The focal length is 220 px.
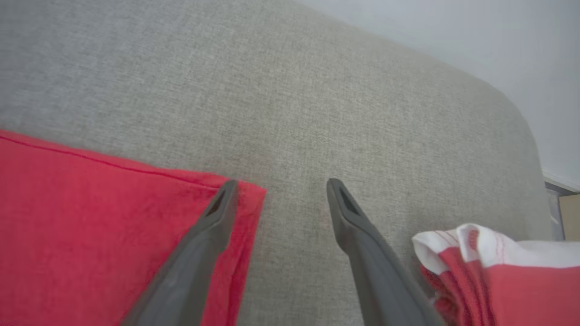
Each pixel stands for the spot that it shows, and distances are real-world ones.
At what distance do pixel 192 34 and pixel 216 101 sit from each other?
1.99 inches

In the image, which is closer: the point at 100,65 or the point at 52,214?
the point at 52,214

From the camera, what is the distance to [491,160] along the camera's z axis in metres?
0.189

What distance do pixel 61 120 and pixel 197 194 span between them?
72 millimetres

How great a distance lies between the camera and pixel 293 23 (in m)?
0.165

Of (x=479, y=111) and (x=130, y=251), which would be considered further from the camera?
(x=479, y=111)

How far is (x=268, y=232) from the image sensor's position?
0.114 metres

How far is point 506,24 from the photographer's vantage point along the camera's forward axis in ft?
0.914

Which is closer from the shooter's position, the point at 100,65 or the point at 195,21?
the point at 100,65

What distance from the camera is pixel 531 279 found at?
100 millimetres

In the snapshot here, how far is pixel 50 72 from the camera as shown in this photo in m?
0.104

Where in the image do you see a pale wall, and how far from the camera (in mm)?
(453, 36), 309 mm

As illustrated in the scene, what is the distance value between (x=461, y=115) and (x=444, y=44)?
21.4 centimetres

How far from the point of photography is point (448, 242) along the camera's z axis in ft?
0.371

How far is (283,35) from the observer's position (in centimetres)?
15.7

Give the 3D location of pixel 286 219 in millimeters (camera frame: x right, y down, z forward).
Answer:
(-2, 21, 118)

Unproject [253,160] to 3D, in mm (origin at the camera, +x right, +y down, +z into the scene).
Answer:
(-21, -11, 122)

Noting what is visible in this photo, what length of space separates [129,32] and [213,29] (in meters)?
0.048
